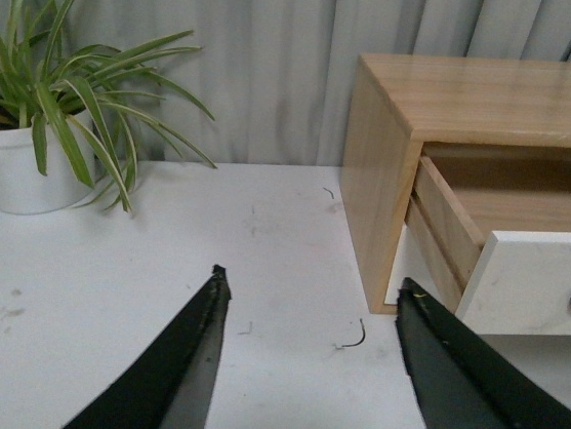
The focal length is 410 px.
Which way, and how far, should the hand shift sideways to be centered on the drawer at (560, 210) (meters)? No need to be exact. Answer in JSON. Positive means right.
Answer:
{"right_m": 0.27}
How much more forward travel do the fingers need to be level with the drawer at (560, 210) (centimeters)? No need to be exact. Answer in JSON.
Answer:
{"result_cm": 24}
